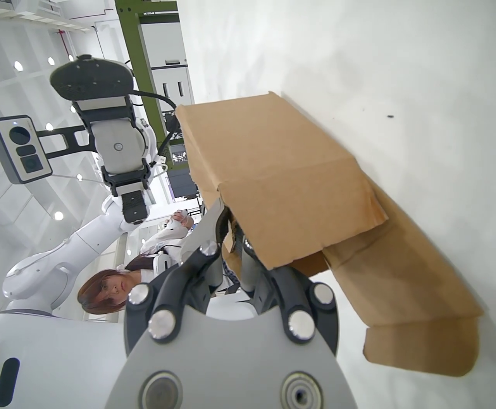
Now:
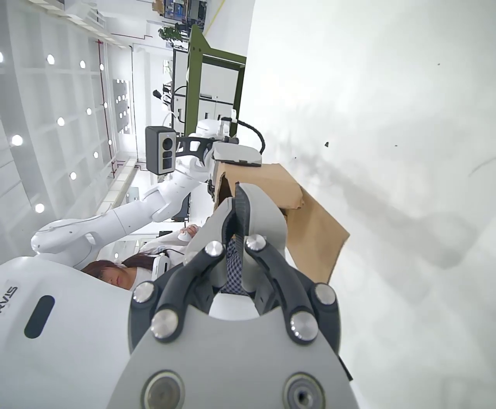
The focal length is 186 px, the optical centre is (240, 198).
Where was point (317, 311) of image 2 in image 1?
on the gripper
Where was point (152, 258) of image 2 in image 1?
[151, 258]
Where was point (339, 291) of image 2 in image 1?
hidden
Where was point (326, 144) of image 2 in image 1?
hidden
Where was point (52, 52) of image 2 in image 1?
[17, 58]
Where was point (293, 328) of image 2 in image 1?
on the gripper
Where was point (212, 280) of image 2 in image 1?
on the gripper
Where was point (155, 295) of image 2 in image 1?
on the gripper
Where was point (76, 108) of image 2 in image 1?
[60, 109]
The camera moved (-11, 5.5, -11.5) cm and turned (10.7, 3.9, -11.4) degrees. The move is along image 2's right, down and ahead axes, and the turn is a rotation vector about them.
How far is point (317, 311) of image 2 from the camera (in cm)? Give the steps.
Match in image 1: it moves with the camera, so can't triangulate
Depth ≈ 6.4 cm
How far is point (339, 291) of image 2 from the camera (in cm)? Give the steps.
Match in image 1: hidden, so can't triangulate
Depth ≈ 26.8 cm
